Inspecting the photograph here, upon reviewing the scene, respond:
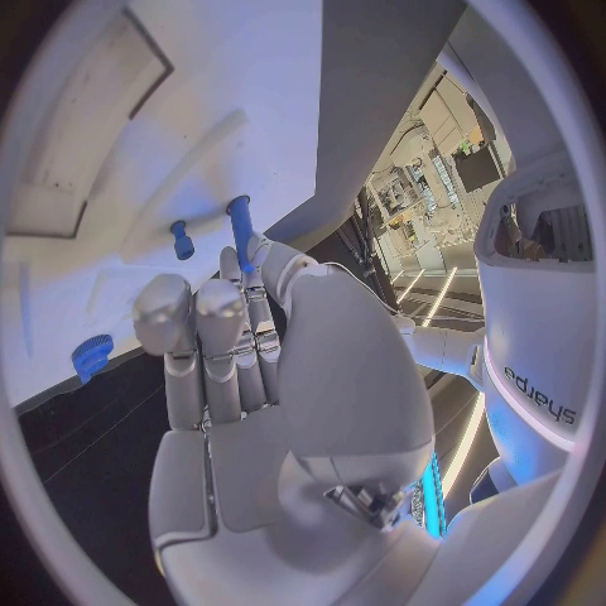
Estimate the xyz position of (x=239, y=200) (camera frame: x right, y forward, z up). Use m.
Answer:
(-0.046, 0.121, 0.065)

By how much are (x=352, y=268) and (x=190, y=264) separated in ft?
2.03

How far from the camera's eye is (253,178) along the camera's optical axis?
11.9 cm

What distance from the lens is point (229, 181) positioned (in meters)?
0.10

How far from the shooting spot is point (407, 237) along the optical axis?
2619 millimetres

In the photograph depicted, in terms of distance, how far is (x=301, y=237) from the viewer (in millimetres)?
404

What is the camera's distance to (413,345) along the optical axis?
1.275 feet

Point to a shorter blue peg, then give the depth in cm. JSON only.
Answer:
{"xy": [182, 239], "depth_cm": 9.7}

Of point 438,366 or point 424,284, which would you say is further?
point 424,284

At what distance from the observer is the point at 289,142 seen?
0.11 metres

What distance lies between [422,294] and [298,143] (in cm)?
463.2

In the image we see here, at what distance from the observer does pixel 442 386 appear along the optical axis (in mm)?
2531

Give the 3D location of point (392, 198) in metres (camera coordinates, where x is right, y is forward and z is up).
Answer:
(2.092, 3.145, 1.829)

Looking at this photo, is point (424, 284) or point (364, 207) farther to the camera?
point (424, 284)

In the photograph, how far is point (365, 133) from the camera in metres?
0.15

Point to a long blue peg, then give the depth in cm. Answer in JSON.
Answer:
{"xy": [239, 230], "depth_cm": 12.1}

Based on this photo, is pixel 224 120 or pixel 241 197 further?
pixel 241 197

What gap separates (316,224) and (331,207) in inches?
2.07

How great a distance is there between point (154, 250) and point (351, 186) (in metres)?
0.32
